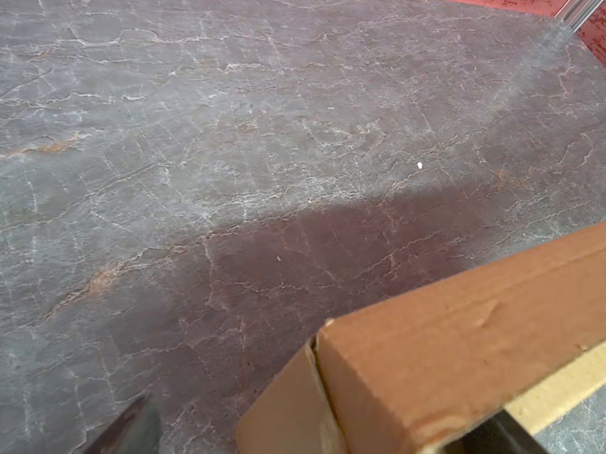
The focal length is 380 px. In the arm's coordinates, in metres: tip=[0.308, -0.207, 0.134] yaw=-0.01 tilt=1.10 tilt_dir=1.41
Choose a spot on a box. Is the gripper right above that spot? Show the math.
Box: at (502, 309)
Where the gripper would land: (239, 449)
Offset right in the image ≈ 0.051 m
Offset up in the image ≈ 0.024 m
Image right, in the arm's axes = (cos(yaw), sin(yaw)) = (cos(-0.01), sin(-0.01)) = (1.000, -0.010)
Image up, in the arm's axes = (-sin(yaw), cos(yaw)) = (0.010, 1.000)
Move = offset right × image right + offset up × image up = 0.051 × (1.000, -0.010) + 0.024 × (0.010, 1.000) = (0.051, 0.023) m
New position = tip + move = (0.308, -0.207) + (0.051, 0.023) = (0.359, -0.184) m
Distance to move = √(0.051² + 0.023²) = 0.056 m
Lined up (within 0.02 m)? 0.056 ≥ 0.02, so no
